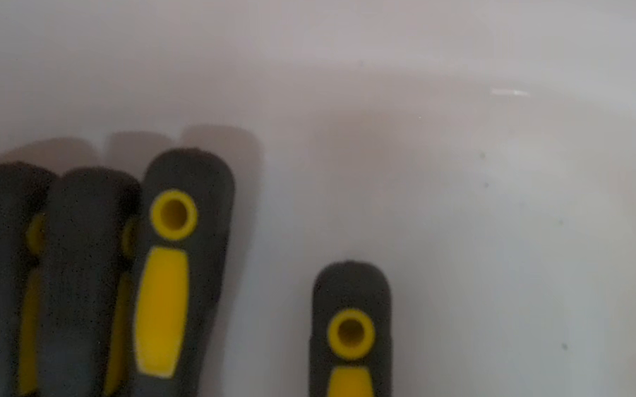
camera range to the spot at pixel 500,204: 3.9 inches
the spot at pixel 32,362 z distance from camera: 3.8 inches
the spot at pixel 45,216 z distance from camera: 3.7 inches
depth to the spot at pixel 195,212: 3.5 inches
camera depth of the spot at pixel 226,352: 4.0 inches
